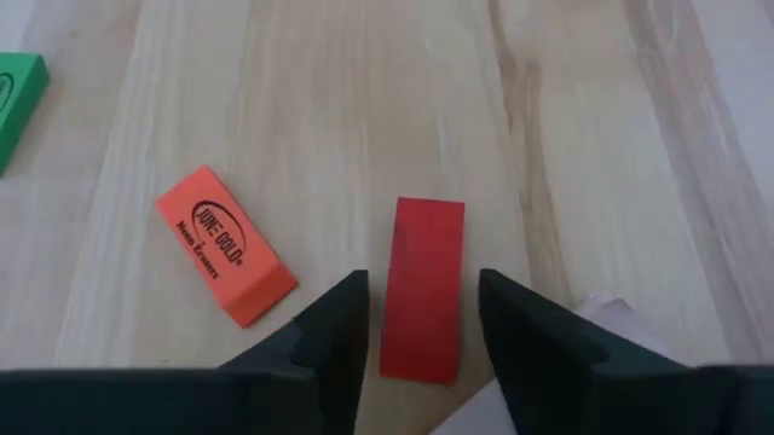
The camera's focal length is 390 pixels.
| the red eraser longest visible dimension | 5.0 centimeters |
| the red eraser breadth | 2.1 centimeters |
